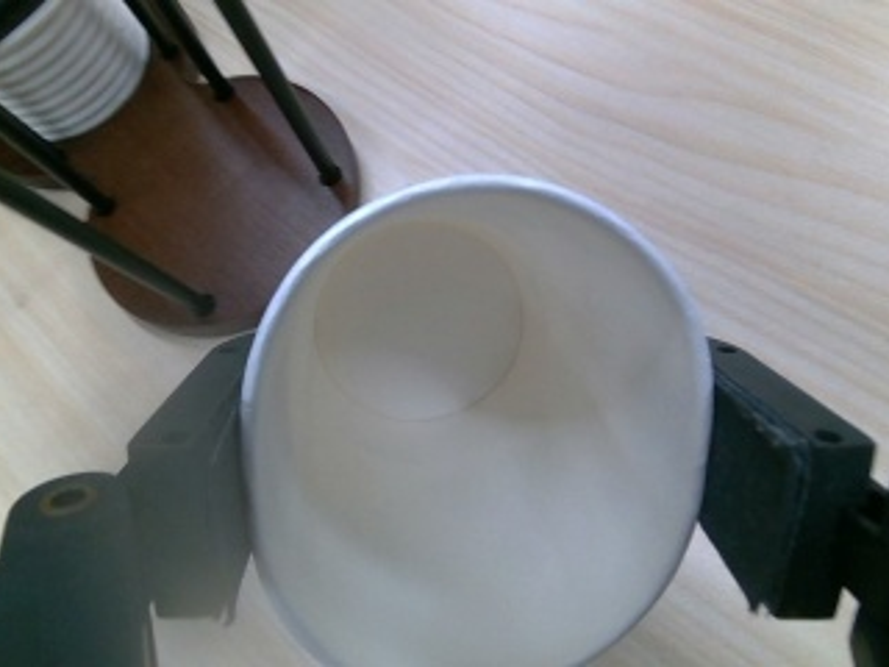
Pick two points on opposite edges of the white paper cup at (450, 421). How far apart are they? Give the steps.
Physical span ≈ 6.1 cm
Edges: (243, 421), (707, 421)
Span in the image = 707 − 243 = 464 px
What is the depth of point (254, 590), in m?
0.186
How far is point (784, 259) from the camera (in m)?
0.188
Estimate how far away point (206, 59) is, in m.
0.222
